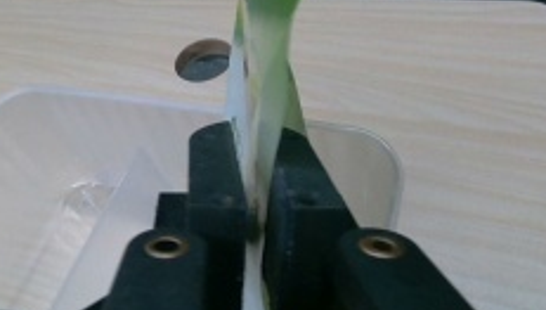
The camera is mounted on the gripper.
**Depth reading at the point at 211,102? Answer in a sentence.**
The estimated depth of the point at 211,102 from the camera is 39.1 cm.

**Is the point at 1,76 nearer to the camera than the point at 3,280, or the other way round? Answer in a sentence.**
The point at 3,280 and the point at 1,76 differ in depth, and the closer of them is the point at 3,280.

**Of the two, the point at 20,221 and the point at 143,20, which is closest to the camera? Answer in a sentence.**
Of the point at 20,221 and the point at 143,20, the one in front from the camera's view is the point at 20,221.

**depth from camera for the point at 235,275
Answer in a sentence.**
The distance between the lens and the point at 235,275 is 8.0 cm.

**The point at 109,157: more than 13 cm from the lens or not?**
Yes.

